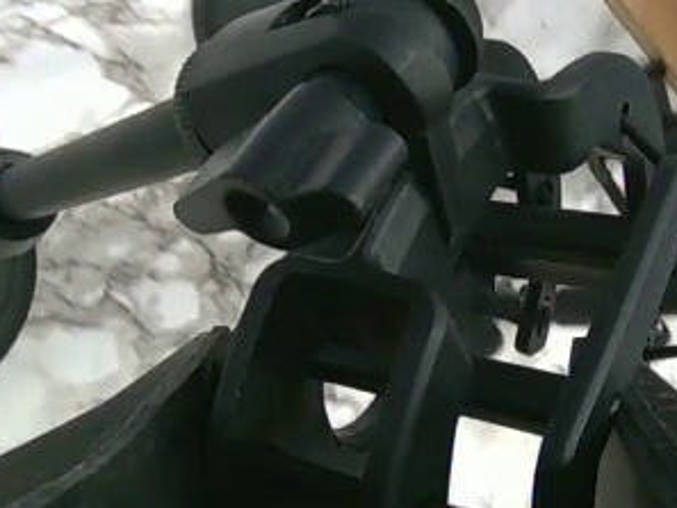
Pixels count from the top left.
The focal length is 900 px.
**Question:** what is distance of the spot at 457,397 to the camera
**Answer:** 4.6 inches

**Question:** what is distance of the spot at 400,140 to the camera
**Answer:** 4.9 inches

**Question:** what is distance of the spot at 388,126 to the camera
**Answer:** 5.0 inches

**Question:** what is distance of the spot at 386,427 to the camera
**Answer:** 4.3 inches

